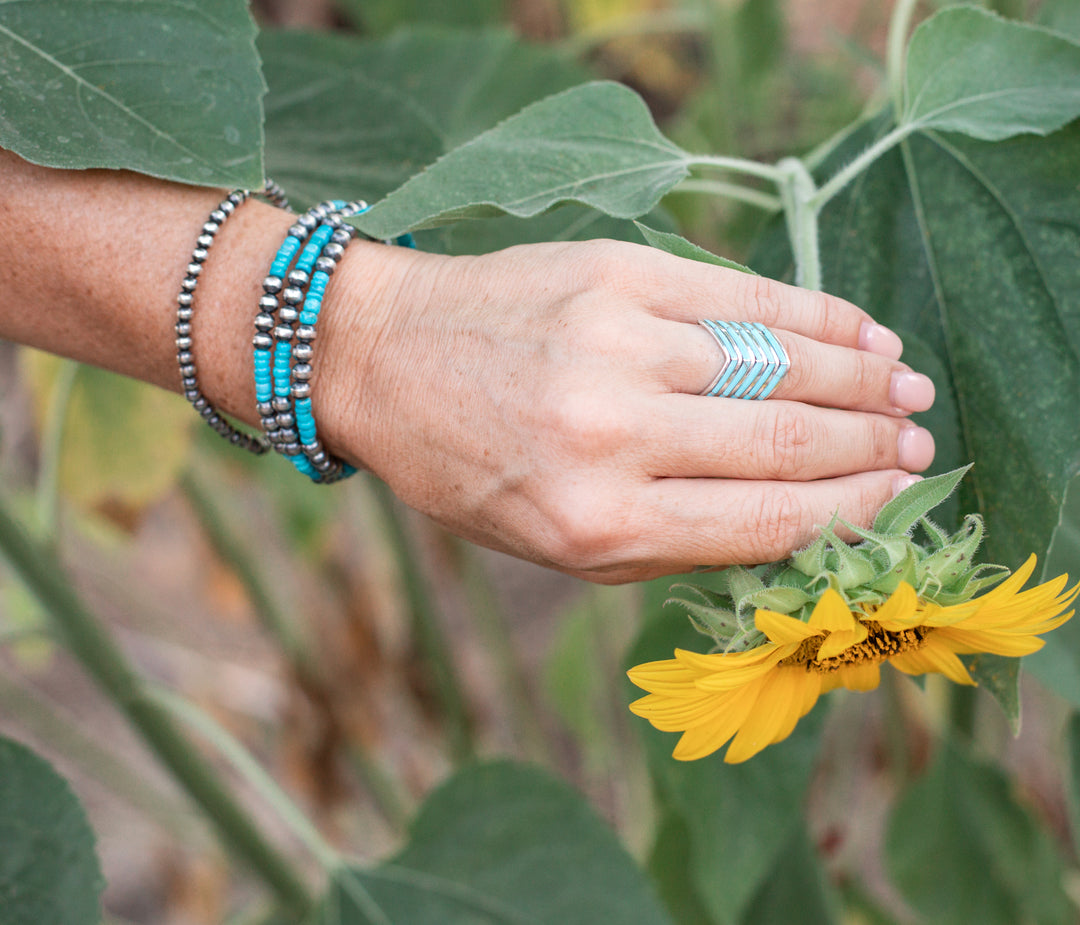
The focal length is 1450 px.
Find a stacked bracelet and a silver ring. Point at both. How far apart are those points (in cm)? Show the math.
Stacked bracelet: at (281, 334), depth ≈ 39.0 cm
Silver ring: at (746, 360), depth ≈ 36.3 cm
Offset in the image plane ≈ 12.2 cm
Depth offset = 39.0 - 36.3 = 2.7 cm
Straight-line distance = √(offset in the image plane² + depth offset²) = √(12.2² + 2.7²) = 12.5 cm
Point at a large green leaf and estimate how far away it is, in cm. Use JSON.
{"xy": [544, 163], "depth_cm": 39.6}
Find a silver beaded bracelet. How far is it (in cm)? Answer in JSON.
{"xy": [189, 312], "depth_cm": 40.3}
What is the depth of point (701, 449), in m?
0.36
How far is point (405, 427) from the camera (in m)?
0.39
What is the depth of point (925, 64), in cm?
41.5
